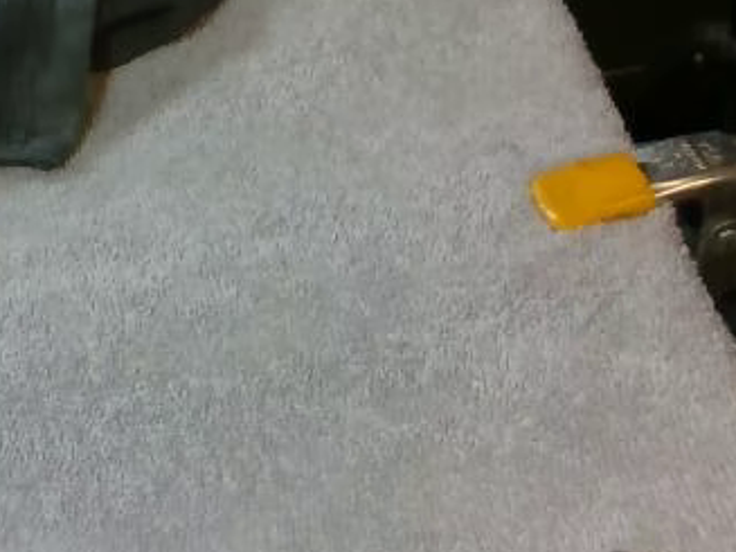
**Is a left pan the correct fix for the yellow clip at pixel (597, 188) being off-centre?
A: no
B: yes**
A

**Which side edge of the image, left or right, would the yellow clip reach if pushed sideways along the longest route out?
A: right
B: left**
B

